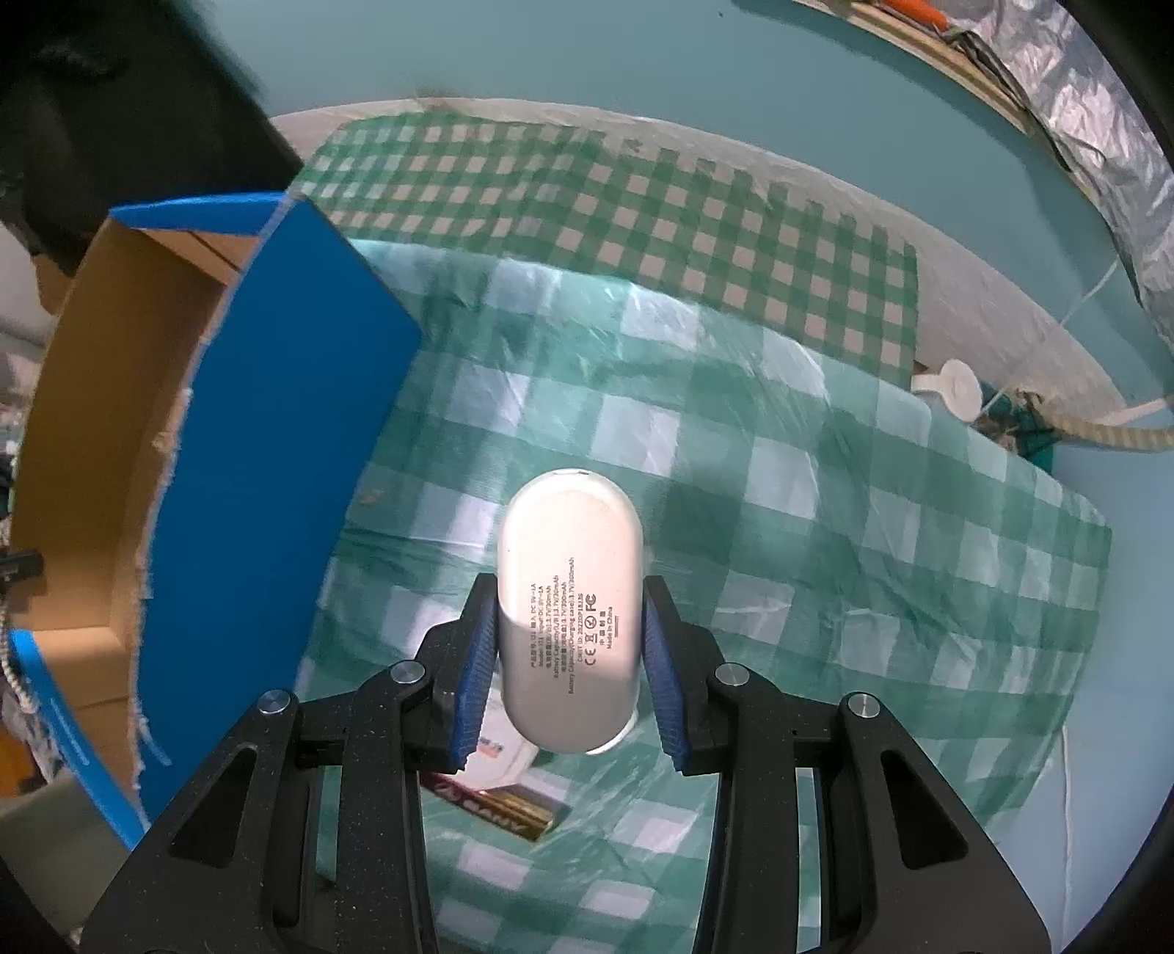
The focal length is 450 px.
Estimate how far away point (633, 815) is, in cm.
16.8
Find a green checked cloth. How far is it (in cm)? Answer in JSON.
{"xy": [569, 197], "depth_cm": 57.0}
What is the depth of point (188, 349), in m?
0.229
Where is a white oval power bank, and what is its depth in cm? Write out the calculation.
Location: (572, 538)
Endpoints: (499, 611), (640, 611)
Apparent span = 640 - 499 = 141 px
Actual span: about 3.3 cm
Depth = focal length * actual span / apparent span = 450 * 3.3 / 141 = 10.5 cm
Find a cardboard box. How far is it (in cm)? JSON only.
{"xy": [230, 356], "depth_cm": 10.1}
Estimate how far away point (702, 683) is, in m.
0.074
